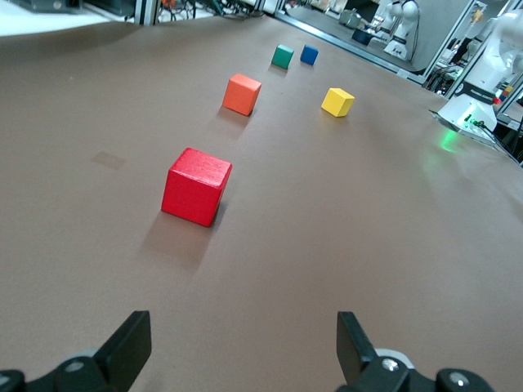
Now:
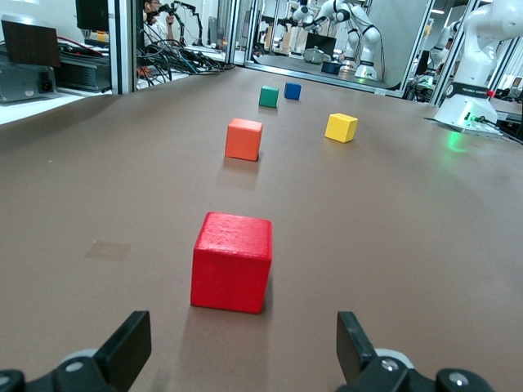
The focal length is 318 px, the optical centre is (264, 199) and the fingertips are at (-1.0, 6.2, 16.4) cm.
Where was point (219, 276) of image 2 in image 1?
[183, 193]
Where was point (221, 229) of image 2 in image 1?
[193, 161]
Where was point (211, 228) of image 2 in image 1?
[185, 159]
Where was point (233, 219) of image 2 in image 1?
[205, 156]
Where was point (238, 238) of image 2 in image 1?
[203, 170]
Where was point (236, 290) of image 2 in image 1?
[194, 206]
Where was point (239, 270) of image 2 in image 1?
[197, 192]
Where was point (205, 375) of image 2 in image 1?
[159, 252]
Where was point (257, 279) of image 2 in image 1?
[210, 202]
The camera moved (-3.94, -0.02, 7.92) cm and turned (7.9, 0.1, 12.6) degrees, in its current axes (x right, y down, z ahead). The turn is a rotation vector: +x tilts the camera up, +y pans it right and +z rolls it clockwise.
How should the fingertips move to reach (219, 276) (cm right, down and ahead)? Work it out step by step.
Same point in image 1: (183, 193)
Lens distortion: small
Without the rotation = (183, 193) rotated by (-7.9, -0.1, -12.6) degrees = (187, 255)
Shift in x = 187 - 219 = -32 px
Pixels from centre = 187 - 264 = -77 px
Depth = (focal length * move right - pixels from centre * move ahead) / shift = (318 * (-3.94) - (-77) * 7.92) / (-32) = (-1252.92 - (-609.84)) / (-32) = -643.08 / (-32) = 20.1 cm
Right of the camera = (x - centre x) * depth / focal length = (219 - 264) * 20.1 / 318 = -2.8 cm
Down from the camera = (y - centre y) * depth / focal length = (276 - 199) * 20.1 / 318 = 4.9 cm
From the fingertips = (right, down, depth) - fingertips = (-2.8, 4.9, 20.1) - (-1.0, 6.2, 16.4) = (-1.8, -1.3, 3.7) cm
Between the fingers? no
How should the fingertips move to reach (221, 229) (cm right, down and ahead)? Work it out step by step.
Same point in image 1: (193, 161)
Lens distortion: small
Without the rotation = (193, 161) rotated by (-7.9, -0.1, -12.6) degrees = (191, 221)
Shift in x = 191 - 221 = -30 px
Pixels from centre = 191 - 264 = -73 px
Depth = (focal length * move right - pixels from centre * move ahead) / shift = (318 * (-3.94) - (-73) * 7.92) / (-30) = (-1252.92 - (-578.16)) / (-30) = -674.76 / (-30) = 22.5 cm
Right of the camera = (x - centre x) * depth / focal length = (221 - 264) * 22.5 / 318 = -3.0 cm
Down from the camera = (y - centre y) * depth / focal length = (229 - 199) * 22.5 / 318 = 2.1 cm
From the fingertips = (right, down, depth) - fingertips = (-3.0, 2.1, 22.5) - (-1.0, 6.2, 16.4) = (-2.0, -4.1, 6.1) cm
Between the fingers? no
